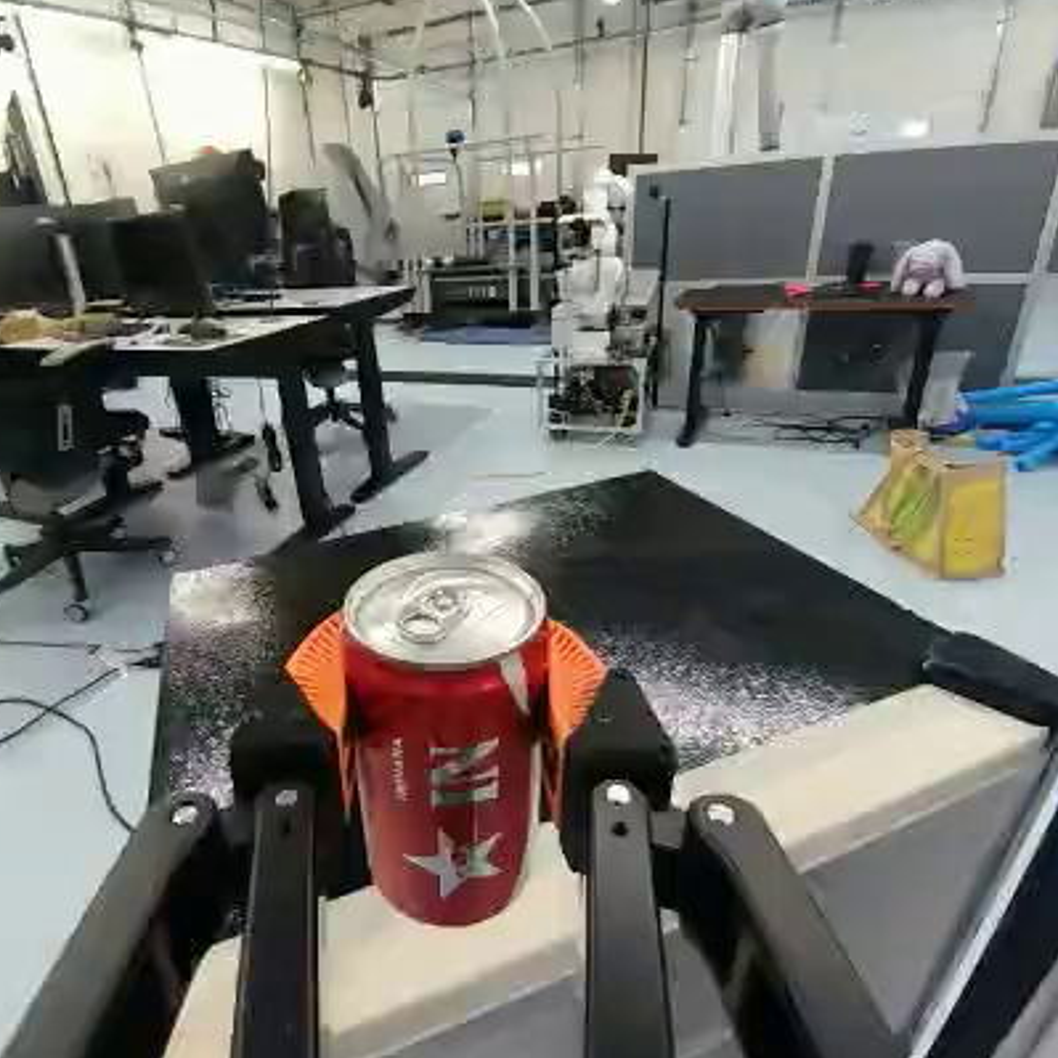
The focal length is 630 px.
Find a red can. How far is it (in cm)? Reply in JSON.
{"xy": [446, 791], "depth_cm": 17.3}
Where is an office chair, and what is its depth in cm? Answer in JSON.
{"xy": [14, 425], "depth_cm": 175.5}
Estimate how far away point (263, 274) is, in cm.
233.6
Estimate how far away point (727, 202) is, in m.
3.00
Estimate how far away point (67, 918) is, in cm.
112.0
